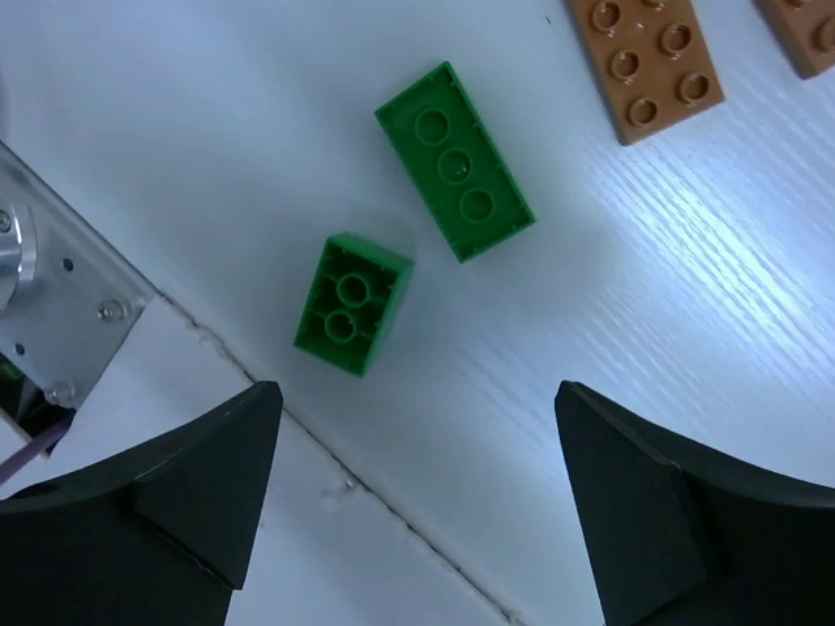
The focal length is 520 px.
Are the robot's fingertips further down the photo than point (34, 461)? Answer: no
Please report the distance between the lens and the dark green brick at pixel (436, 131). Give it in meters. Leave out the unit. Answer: 0.183
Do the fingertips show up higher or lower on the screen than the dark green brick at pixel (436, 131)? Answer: lower
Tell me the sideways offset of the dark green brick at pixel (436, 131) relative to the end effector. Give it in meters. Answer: 0.007 right
